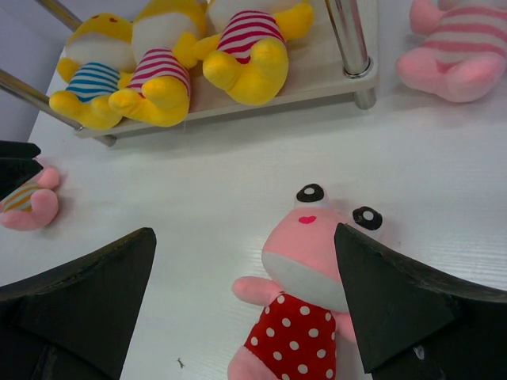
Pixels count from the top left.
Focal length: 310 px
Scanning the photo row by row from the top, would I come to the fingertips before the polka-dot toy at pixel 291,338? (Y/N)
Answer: Y.
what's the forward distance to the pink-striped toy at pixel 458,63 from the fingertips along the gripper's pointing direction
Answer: The pink-striped toy at pixel 458,63 is 192 mm ahead.
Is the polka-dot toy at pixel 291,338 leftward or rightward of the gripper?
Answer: Confirmed: right.
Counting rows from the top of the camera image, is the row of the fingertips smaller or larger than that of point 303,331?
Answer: The row number is smaller for the fingertips.
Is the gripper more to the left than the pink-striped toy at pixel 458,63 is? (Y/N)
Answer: Y.
